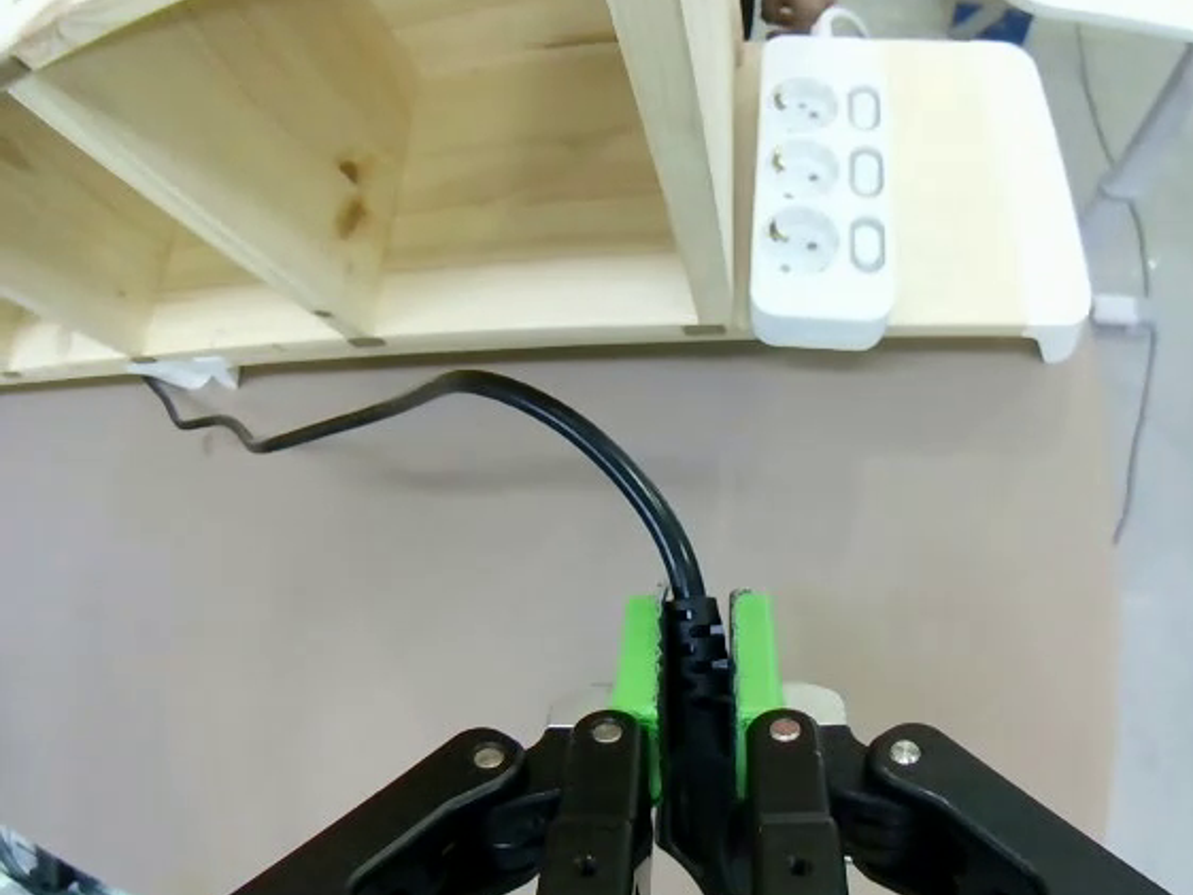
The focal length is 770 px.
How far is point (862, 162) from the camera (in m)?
0.369
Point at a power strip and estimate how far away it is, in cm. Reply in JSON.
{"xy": [824, 283], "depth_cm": 35.2}
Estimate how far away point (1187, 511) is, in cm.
120.1
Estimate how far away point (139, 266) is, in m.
0.414
